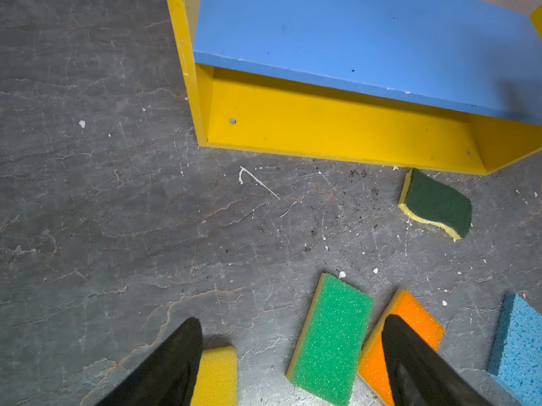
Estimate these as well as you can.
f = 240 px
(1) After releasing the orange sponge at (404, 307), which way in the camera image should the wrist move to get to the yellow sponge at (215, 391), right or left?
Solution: Left.
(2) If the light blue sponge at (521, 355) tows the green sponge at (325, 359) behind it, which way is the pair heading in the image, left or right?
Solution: Right.
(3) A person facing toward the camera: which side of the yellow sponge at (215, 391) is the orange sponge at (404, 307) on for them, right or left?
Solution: Left.
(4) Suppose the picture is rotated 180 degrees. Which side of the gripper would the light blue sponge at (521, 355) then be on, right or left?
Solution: Left.
